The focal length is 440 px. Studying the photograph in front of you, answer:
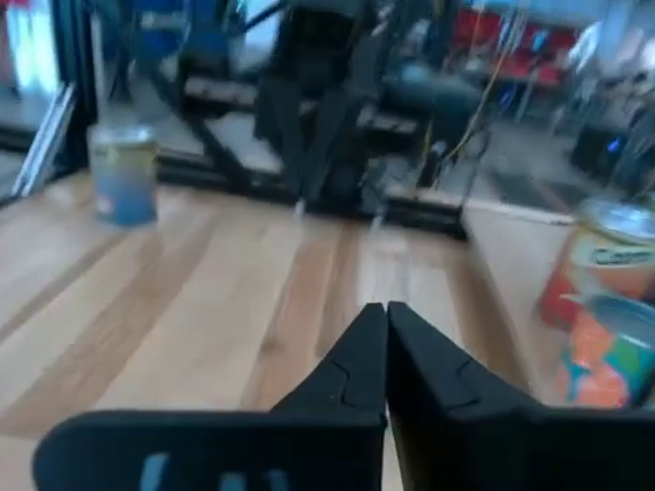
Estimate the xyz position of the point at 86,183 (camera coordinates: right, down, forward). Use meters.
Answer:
(-0.322, -0.083, 0.597)

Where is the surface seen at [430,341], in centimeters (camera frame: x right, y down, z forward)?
(1.9, 1.8, 8.1)

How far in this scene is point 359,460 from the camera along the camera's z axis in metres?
0.035

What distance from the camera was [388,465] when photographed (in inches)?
11.25

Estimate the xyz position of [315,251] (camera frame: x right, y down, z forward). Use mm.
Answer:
(-13, 7, 526)

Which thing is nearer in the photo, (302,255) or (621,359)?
(621,359)

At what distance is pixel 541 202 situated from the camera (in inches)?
128.32

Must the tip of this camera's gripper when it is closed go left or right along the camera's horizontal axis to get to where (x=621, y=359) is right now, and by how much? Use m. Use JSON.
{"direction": "right", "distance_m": 0.172}

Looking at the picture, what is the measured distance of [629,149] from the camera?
3752 millimetres

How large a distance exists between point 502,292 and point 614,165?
4219mm

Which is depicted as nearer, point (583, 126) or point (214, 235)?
point (214, 235)

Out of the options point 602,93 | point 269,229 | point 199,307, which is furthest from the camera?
point 602,93

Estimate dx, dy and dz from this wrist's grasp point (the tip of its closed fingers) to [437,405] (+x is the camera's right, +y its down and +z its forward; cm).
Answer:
(0.2, 0.4, -4.6)

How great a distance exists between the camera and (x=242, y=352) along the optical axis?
1.179 ft

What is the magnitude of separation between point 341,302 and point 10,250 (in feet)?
1.076

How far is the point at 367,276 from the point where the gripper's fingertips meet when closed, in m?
0.388

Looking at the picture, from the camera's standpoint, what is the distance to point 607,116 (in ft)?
12.805

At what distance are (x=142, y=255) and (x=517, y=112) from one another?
178.59 inches

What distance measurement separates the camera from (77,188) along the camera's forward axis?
0.576m

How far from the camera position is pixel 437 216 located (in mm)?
640

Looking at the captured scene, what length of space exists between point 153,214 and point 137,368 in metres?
0.248

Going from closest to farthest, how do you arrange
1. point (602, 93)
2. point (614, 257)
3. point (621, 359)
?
1. point (621, 359)
2. point (614, 257)
3. point (602, 93)

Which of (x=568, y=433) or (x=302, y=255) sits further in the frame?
(x=302, y=255)

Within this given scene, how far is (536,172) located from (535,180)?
9.77 inches

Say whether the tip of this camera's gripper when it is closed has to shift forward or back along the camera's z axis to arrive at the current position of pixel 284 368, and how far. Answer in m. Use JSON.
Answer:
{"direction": "forward", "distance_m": 0.242}

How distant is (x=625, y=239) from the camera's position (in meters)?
0.318

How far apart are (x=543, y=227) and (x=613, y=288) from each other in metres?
0.273
